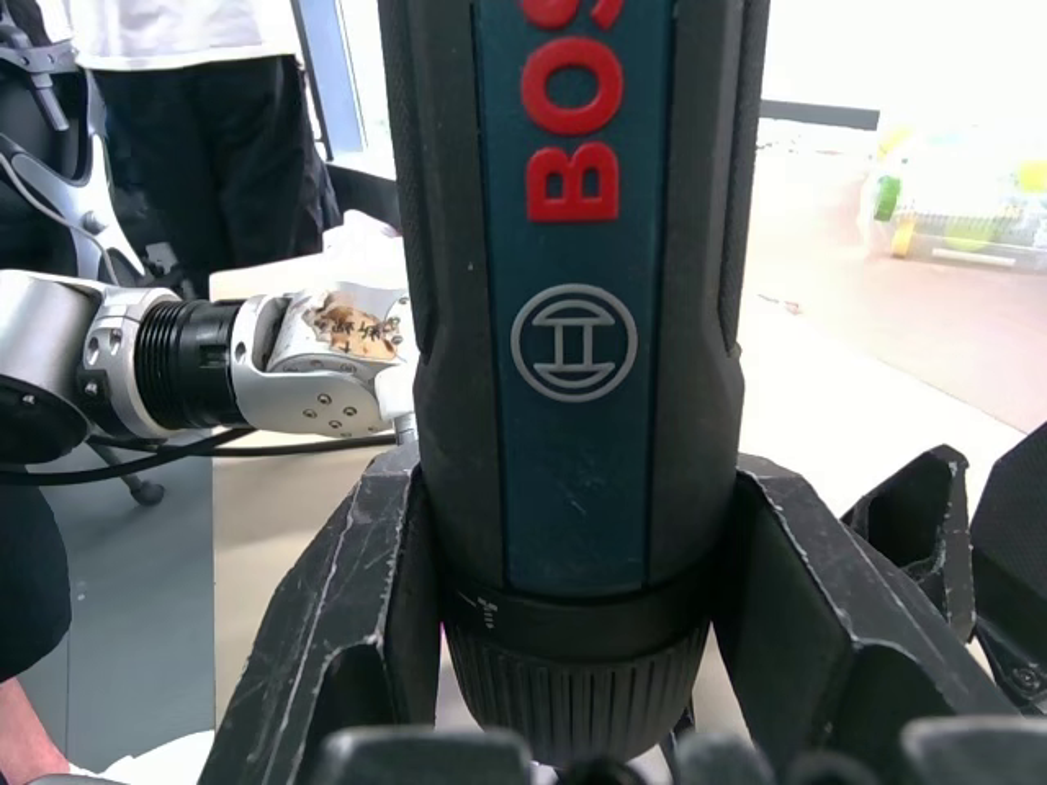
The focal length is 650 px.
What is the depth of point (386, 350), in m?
0.274
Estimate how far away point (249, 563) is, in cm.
29.2
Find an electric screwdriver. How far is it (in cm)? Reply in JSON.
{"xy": [576, 134], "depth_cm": 5.5}
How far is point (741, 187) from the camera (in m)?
0.060
